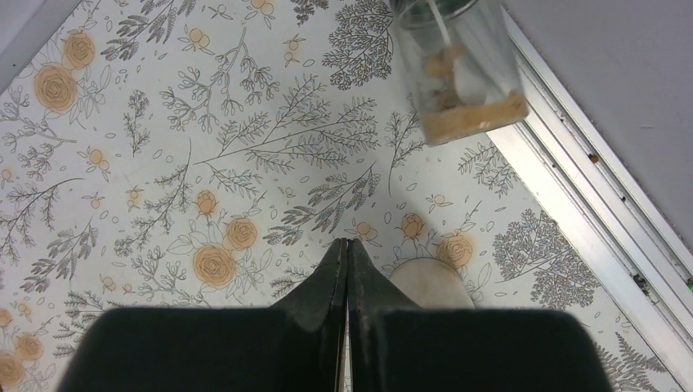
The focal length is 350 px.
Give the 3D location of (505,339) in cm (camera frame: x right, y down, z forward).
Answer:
(1.4, 1.3, 3.2)

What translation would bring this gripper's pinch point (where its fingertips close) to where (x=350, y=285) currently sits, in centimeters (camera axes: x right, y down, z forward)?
(0.1, 0.4, -5.6)

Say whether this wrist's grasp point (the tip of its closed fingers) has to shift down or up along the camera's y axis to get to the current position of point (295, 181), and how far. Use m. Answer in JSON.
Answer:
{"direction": "up", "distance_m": 0.033}

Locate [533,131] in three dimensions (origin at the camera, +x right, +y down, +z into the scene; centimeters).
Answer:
(13.9, -5.2, 26.7)

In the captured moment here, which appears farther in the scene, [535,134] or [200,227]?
[200,227]

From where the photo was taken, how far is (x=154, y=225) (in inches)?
12.16

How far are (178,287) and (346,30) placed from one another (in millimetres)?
261

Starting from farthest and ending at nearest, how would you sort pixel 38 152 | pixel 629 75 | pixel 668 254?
pixel 38 152 > pixel 668 254 > pixel 629 75

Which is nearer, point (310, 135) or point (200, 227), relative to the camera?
point (310, 135)

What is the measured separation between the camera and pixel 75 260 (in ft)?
1.07

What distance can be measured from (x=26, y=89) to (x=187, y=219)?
0.587ft

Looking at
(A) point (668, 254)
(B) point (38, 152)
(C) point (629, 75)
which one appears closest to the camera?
(C) point (629, 75)

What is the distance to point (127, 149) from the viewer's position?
0.985 ft

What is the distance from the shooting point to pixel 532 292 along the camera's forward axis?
10.95 inches

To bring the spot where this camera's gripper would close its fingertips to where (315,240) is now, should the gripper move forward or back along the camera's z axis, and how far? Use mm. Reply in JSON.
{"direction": "forward", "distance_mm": 143}

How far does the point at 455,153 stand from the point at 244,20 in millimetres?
191

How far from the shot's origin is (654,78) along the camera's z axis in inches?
9.55

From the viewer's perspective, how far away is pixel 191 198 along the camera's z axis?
0.986 feet

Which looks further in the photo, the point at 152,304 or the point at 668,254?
the point at 152,304

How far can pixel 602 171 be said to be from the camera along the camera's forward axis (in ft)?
0.88

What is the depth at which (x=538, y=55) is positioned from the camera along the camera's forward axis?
259 mm

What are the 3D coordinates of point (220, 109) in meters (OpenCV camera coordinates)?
(-0.105, -0.073, 0.285)

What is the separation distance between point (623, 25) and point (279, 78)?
0.810ft

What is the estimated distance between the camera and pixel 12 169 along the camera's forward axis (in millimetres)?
317

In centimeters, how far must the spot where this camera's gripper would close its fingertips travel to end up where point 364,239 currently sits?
14.0

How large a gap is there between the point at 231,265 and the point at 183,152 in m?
0.10

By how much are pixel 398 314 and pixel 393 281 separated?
0.24 metres
